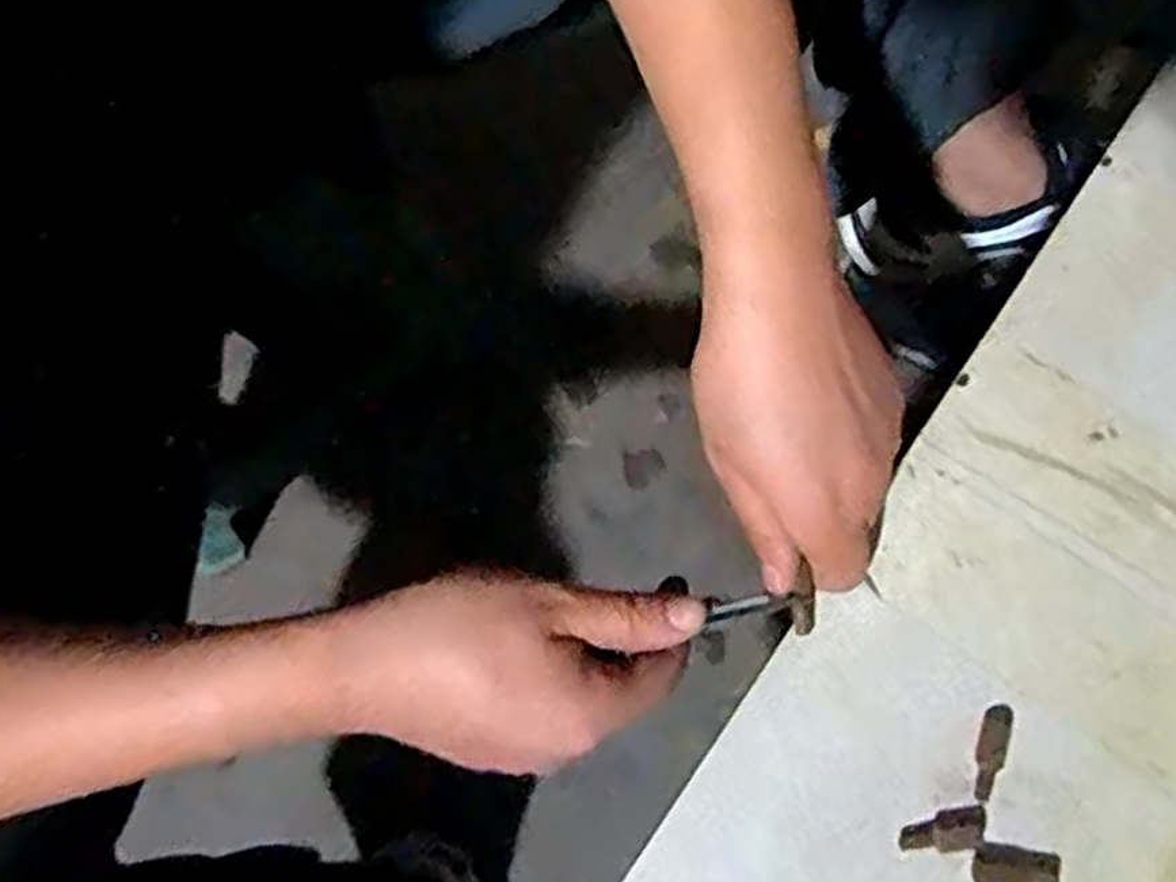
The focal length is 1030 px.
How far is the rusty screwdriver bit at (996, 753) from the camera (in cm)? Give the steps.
Edge pixels: (1001, 703), (979, 803)
True size ≈ 3.8 cm
Size in the image = √((1001 - 979)² + (803 - 703)²) = 102 px
Distance = focal length × true size / size in the image = 1030 × 3.8 / 102 = 38.4 cm
